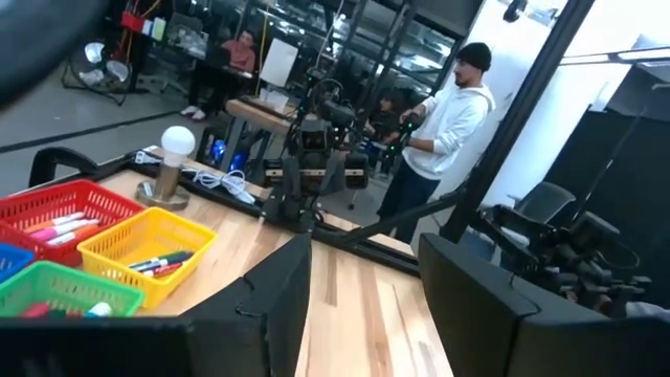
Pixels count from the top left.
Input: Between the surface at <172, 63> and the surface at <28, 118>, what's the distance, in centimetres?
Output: 211.6
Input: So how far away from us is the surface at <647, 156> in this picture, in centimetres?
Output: 208.8
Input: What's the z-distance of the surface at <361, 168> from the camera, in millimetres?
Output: 603
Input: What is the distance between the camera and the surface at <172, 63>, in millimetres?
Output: 4461
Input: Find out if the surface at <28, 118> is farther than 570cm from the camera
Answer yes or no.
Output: no
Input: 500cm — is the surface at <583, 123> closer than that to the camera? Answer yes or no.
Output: yes
